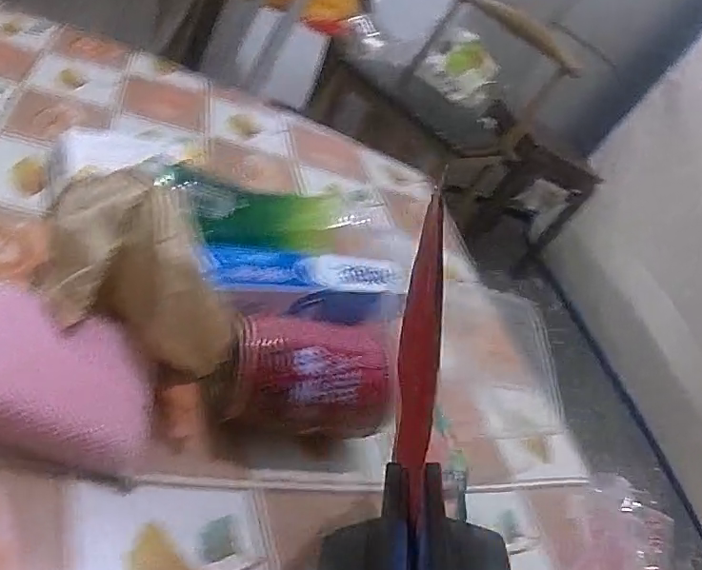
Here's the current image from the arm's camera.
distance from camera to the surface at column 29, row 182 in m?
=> 0.4 m
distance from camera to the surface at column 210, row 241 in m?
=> 0.4 m
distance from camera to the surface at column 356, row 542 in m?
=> 0.1 m
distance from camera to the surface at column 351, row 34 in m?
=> 1.9 m
